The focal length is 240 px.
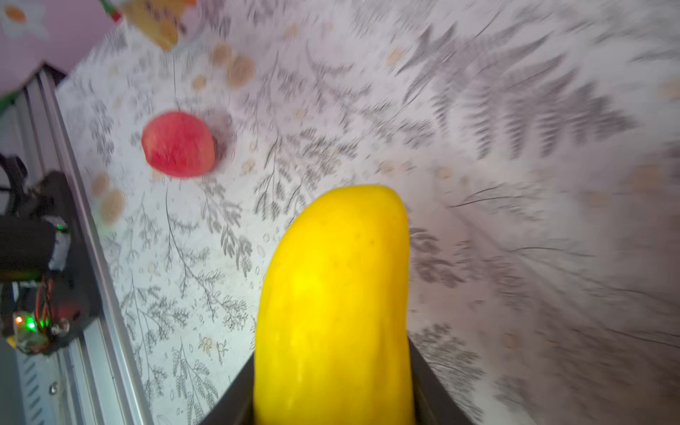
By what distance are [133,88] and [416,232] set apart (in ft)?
1.244

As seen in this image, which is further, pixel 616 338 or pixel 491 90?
pixel 491 90

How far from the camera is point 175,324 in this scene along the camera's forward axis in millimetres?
213

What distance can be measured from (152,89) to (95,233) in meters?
0.172

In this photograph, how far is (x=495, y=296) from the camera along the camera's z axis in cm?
15.1

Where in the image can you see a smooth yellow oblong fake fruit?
(331,294)

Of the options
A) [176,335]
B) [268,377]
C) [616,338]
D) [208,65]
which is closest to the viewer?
[268,377]

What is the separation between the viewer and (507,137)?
17.0cm

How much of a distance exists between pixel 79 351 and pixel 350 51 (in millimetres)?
379

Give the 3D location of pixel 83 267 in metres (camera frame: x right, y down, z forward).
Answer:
(-0.261, 0.059, 0.245)

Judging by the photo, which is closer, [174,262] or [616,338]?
[616,338]

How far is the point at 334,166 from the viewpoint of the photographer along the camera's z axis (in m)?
0.202

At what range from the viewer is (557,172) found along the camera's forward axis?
157mm

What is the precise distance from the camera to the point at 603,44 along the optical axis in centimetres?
16.6

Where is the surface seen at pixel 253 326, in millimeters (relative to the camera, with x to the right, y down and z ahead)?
(-66, 90, 192)

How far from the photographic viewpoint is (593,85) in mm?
162

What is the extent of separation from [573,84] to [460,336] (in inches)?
7.06

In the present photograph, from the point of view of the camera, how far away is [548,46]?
175mm
